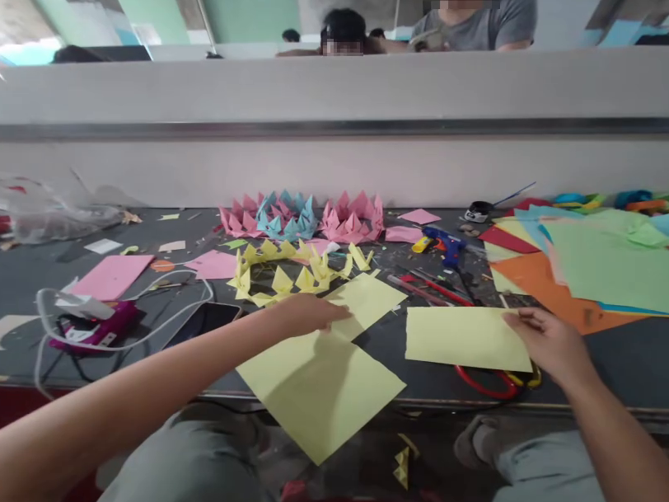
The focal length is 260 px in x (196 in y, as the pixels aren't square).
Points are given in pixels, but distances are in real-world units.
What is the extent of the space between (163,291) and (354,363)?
37.8 centimetres

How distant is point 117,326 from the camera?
396 mm

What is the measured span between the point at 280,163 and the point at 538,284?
0.746 m

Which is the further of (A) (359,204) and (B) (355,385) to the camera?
(A) (359,204)

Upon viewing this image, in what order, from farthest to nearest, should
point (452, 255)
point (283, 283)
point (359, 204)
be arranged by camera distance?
point (359, 204)
point (452, 255)
point (283, 283)

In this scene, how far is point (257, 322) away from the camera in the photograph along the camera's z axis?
0.903 ft

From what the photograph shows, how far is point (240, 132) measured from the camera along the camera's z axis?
2.907 feet

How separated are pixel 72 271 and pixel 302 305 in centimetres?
53.9

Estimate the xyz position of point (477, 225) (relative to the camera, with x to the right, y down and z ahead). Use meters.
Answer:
(0.354, -0.082, 0.637)

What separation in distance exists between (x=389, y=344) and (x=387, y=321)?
1.80 inches

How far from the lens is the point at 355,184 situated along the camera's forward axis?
750mm

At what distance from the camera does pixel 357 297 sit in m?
0.447

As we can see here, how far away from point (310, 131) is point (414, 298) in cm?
81.8

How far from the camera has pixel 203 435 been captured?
296mm

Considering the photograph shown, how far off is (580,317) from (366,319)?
349 mm

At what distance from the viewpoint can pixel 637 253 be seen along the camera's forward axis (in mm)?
503

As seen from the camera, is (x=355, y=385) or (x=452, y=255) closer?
(x=355, y=385)

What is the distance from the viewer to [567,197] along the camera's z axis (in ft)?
2.150

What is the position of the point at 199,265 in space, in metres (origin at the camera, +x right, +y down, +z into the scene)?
(-0.273, 0.040, 0.536)

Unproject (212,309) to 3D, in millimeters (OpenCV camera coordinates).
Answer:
(-197, 128, 423)

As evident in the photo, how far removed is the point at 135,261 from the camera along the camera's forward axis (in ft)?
1.826

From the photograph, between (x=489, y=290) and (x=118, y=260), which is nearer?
(x=489, y=290)

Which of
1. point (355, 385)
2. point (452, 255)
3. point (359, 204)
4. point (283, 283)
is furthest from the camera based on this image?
point (359, 204)
